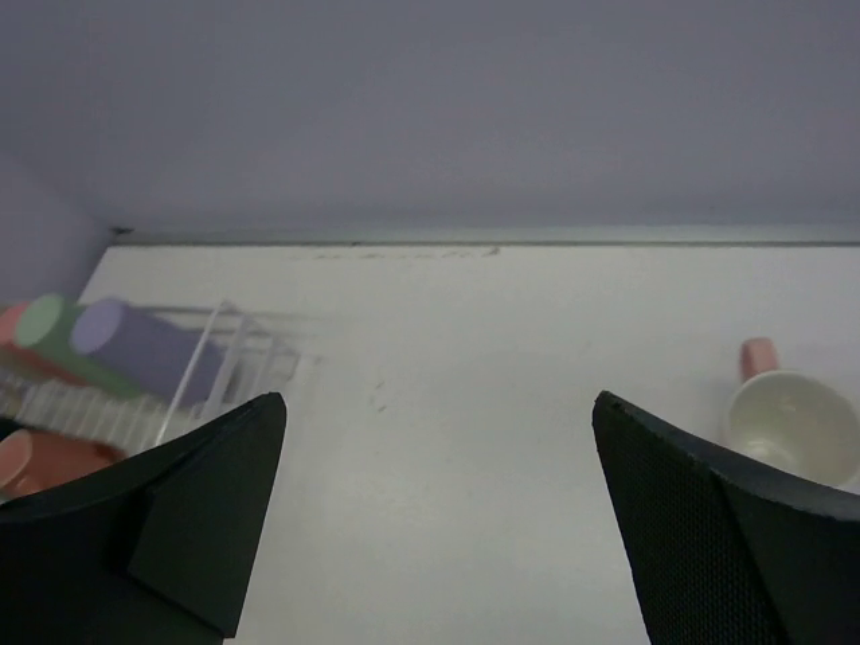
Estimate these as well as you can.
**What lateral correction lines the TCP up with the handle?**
right 25.3 cm

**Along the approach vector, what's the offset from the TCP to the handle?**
16.7 cm

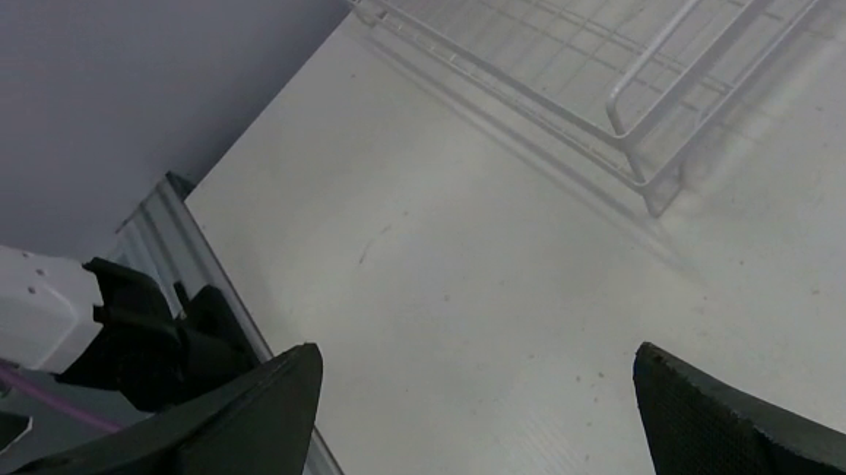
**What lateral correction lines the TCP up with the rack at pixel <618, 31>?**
right 11.2 cm

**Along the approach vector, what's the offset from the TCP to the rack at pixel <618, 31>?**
36.2 cm

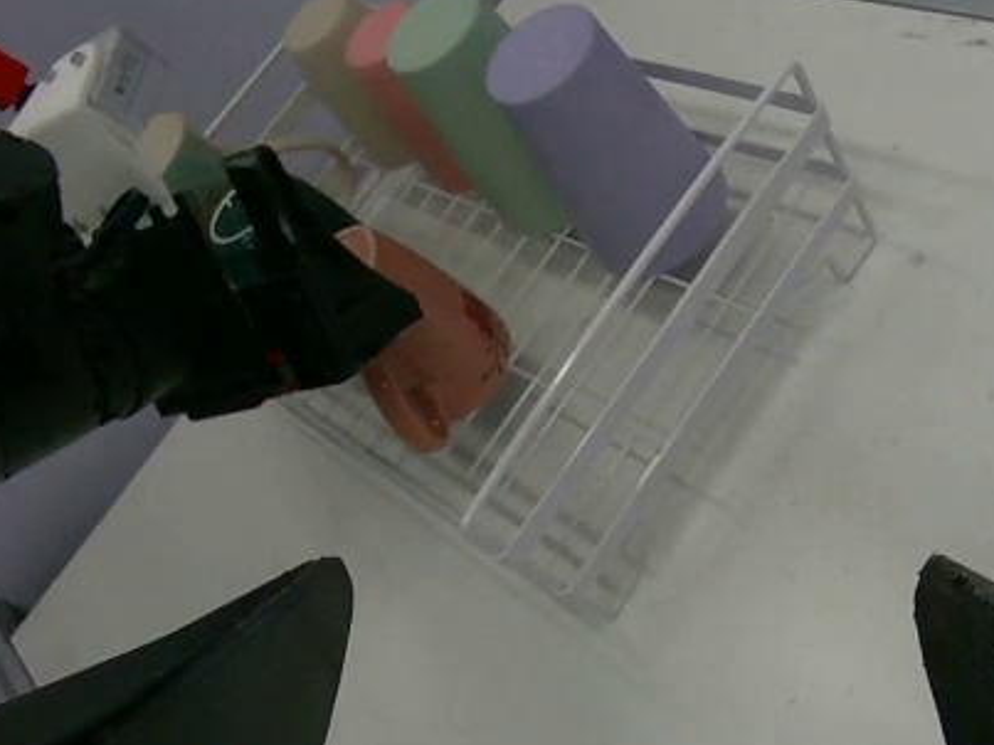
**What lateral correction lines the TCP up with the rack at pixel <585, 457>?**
left 2.1 cm

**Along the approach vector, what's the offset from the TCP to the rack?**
18.9 cm

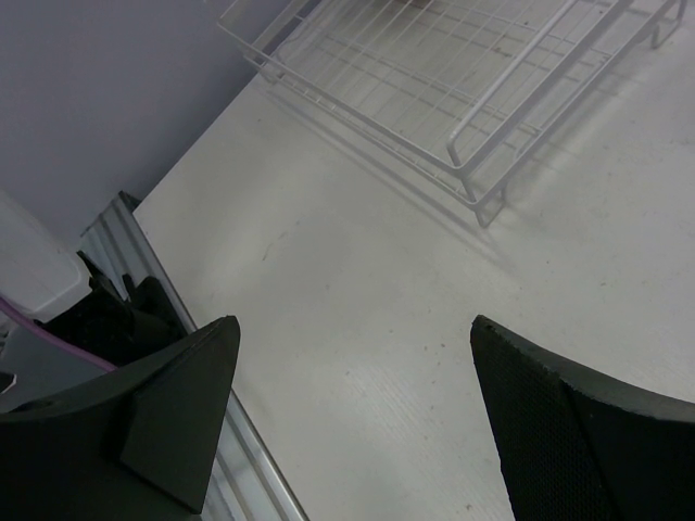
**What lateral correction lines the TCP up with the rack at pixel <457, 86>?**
right 11.0 cm

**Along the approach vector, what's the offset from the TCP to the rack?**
36.0 cm

